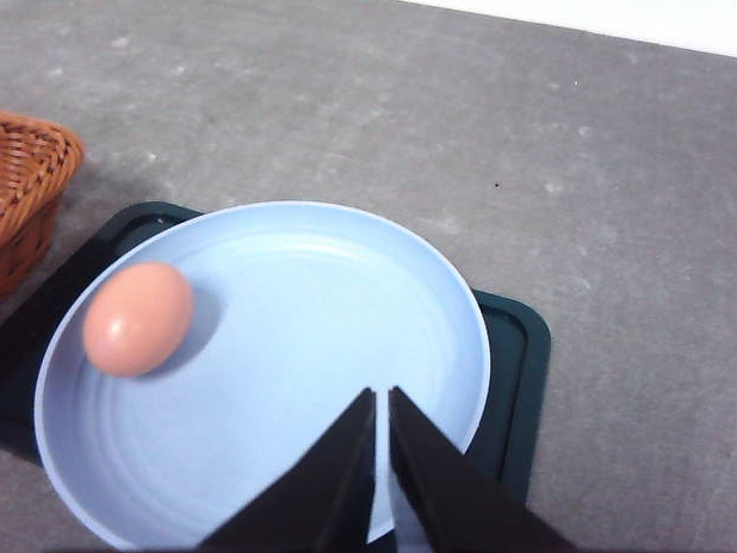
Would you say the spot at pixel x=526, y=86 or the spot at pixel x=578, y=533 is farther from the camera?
The spot at pixel x=526, y=86
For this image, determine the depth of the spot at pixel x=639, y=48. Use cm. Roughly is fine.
Roughly 54 centimetres
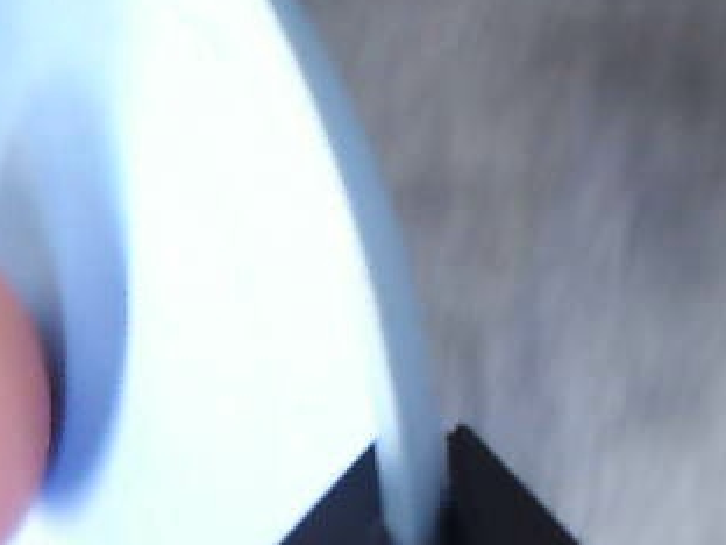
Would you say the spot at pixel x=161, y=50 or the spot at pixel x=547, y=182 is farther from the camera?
The spot at pixel x=547, y=182
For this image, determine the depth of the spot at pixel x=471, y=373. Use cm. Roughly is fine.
Roughly 22 centimetres
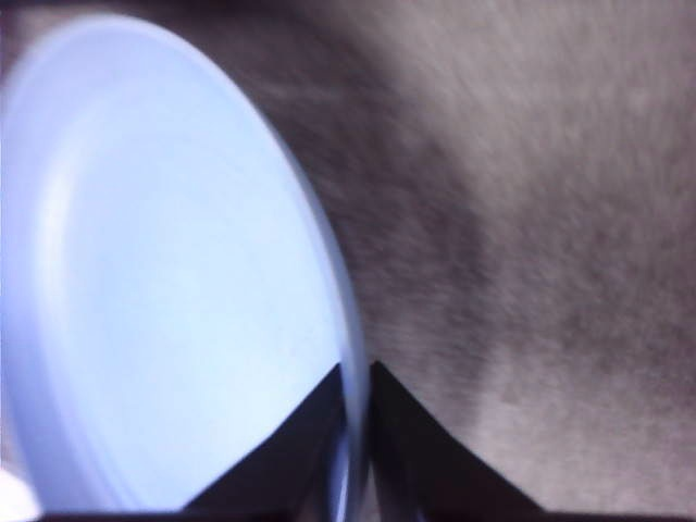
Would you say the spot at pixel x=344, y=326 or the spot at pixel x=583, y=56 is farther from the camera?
The spot at pixel x=344, y=326
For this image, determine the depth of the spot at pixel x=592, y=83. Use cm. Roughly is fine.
Roughly 11 centimetres
